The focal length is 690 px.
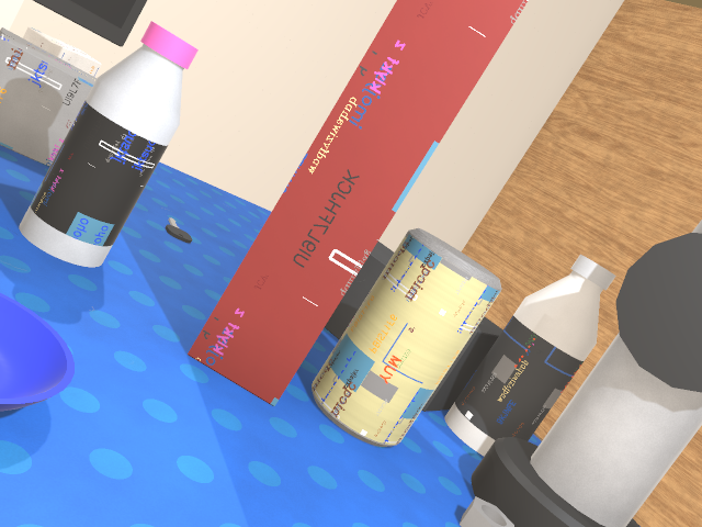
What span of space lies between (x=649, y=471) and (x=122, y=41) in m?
0.46

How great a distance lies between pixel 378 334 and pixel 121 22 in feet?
0.98

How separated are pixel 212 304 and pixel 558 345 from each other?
0.814ft

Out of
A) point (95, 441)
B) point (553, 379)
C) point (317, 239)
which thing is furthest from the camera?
point (553, 379)

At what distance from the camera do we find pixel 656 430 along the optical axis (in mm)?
387

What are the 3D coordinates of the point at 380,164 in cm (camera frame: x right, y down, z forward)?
(1.5, -5.1, 35.7)

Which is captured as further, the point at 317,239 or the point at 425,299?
the point at 425,299

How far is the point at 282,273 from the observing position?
36.8 centimetres

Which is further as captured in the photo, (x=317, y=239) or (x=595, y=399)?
(x=595, y=399)

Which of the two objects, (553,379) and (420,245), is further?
(553,379)

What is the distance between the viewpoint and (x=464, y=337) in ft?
1.32

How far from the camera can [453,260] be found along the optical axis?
0.39 m

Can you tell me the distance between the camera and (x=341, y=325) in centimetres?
57.4

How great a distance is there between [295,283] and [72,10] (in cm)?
26.0

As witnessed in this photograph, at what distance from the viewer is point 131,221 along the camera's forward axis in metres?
0.55

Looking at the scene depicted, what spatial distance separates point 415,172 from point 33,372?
0.20 metres

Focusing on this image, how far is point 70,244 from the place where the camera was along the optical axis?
0.40 meters

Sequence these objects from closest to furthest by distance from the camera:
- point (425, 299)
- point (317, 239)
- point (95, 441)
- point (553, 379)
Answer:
point (95, 441) → point (317, 239) → point (425, 299) → point (553, 379)

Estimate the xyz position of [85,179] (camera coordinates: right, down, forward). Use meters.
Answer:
(-0.150, -0.047, 0.388)

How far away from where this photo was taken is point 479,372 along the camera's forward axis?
52.6cm

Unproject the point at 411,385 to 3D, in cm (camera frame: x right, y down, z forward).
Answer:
(3.5, 7.1, 39.8)

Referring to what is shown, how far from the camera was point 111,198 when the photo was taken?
0.40 m

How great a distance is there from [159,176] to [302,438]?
47.9 centimetres
